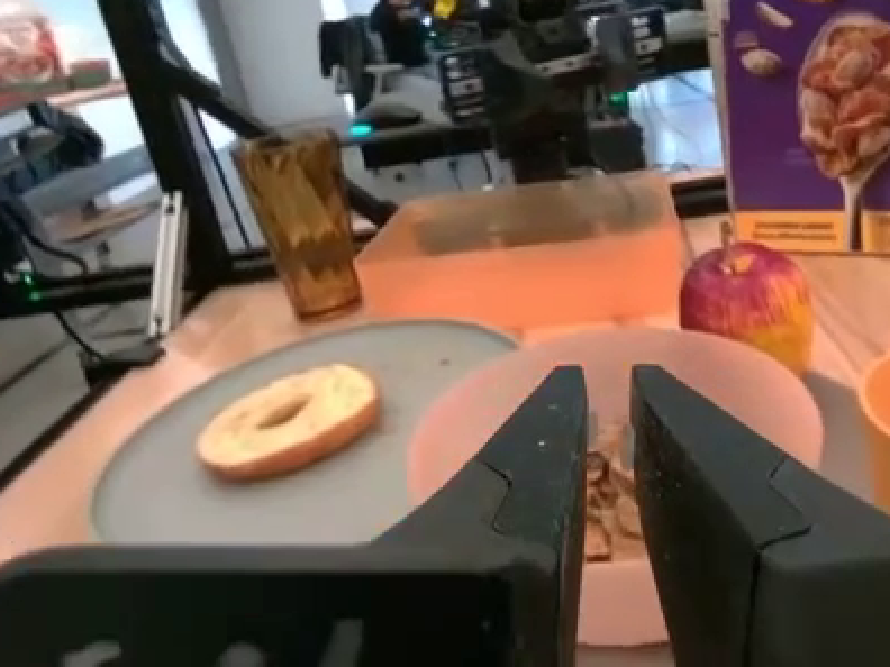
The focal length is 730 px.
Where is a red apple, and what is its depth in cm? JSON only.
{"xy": [742, 286], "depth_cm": 39.9}
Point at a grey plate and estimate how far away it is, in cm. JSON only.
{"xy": [162, 501], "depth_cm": 40.9}
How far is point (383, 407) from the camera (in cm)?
47.3
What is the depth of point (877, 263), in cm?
58.6
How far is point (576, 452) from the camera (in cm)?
7.7
